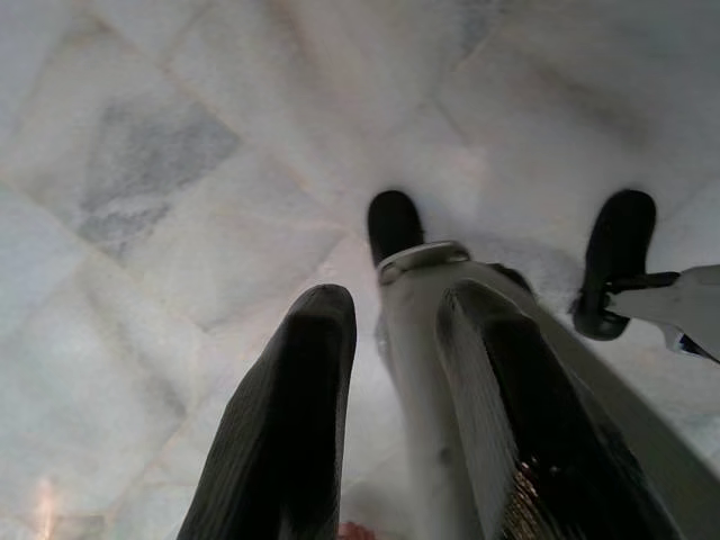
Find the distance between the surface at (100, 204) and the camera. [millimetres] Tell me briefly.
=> Maybe 634mm.
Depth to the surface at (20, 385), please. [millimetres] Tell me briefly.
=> The surface at (20, 385) sits about 698mm away.
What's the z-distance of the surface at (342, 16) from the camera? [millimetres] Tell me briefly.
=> Somewhere near 568mm.
